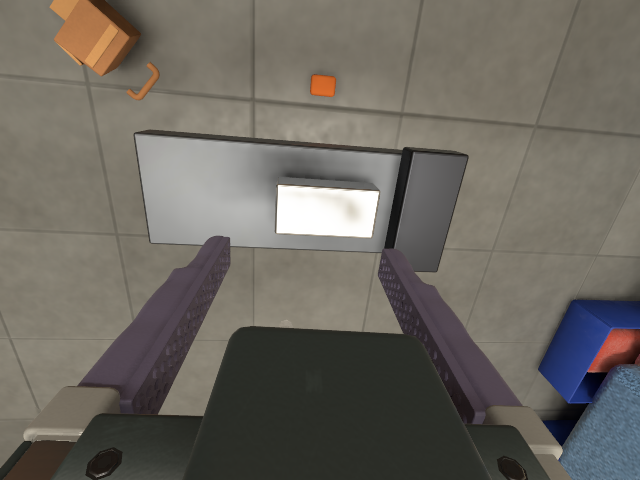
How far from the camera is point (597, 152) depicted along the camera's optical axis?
3.855 ft

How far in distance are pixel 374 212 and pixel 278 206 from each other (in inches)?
2.58

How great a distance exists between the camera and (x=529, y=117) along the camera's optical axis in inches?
43.30

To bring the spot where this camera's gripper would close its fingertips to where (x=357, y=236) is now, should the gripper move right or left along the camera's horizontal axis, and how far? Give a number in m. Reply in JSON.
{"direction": "right", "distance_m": 0.034}

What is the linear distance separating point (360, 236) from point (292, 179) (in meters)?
0.06

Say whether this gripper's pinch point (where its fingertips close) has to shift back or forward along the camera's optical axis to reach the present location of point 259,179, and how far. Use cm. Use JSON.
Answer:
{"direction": "forward", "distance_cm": 5.0}

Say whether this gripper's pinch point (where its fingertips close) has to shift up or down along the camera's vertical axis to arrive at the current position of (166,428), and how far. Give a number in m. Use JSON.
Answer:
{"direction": "down", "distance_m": 0.024}

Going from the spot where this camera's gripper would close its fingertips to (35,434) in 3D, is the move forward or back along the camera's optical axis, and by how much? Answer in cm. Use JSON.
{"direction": "back", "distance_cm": 10.9}

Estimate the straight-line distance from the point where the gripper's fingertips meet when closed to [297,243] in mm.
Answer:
74

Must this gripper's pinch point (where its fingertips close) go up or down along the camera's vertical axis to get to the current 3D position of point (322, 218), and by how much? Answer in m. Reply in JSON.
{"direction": "up", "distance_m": 0.024}

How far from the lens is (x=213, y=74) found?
96.3 centimetres

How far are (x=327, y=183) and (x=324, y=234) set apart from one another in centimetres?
3.5

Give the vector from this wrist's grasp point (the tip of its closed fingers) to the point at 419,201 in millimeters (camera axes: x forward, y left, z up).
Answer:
(46, -76, 36)

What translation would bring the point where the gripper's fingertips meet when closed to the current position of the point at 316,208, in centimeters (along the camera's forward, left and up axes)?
(3.9, -0.5, 3.0)

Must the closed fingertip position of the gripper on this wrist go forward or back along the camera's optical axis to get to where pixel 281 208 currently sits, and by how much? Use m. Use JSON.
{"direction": "forward", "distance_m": 0.037}

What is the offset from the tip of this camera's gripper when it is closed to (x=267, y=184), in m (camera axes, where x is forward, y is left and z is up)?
(0.052, 0.030, 0.049)

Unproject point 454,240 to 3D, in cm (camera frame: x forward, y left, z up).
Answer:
(127.9, -55.7, -0.2)

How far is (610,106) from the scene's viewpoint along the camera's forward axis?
1108 mm

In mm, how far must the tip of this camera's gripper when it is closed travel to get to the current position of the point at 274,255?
1085

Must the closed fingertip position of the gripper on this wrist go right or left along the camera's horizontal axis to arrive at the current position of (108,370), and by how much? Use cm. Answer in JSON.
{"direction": "left", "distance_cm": 4.5}
